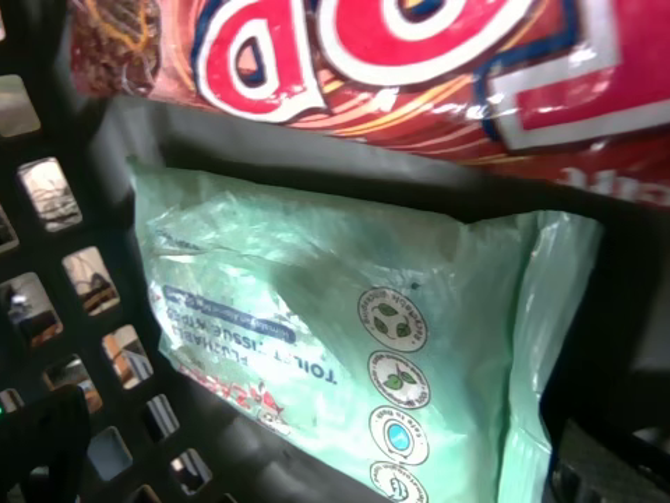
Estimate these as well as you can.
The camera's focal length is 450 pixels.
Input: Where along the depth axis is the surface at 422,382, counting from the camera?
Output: Close to 9.4 centimeters.
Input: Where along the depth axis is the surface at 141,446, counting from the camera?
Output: Close to 17.7 centimeters.
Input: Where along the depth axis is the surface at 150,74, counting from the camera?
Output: Close to 10.0 centimeters.
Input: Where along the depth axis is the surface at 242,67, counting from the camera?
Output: Close to 8.1 centimeters.
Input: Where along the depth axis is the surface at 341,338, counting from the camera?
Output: Close to 10.2 centimeters.
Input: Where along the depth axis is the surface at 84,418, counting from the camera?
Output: Close to 9.2 centimeters.
